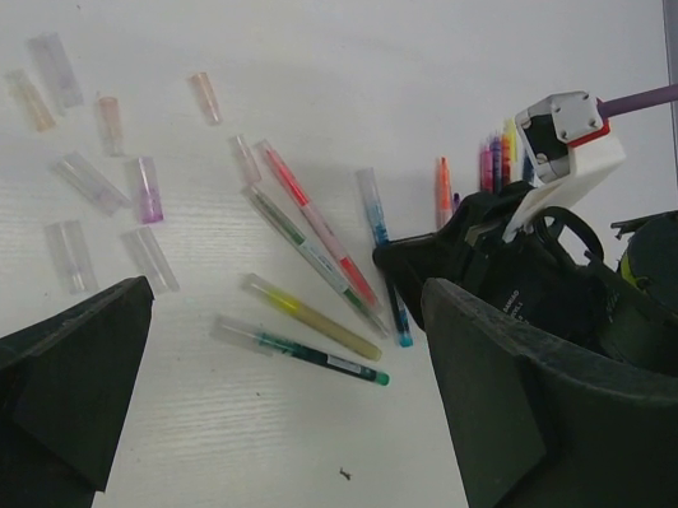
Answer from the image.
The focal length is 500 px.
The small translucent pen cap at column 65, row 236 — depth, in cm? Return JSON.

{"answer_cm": 27.4}

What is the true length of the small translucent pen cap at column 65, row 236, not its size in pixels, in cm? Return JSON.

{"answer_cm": 4.0}

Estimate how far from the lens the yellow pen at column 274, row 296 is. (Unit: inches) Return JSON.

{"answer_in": 13.0}

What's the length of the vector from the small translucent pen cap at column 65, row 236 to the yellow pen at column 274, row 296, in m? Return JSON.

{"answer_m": 0.132}

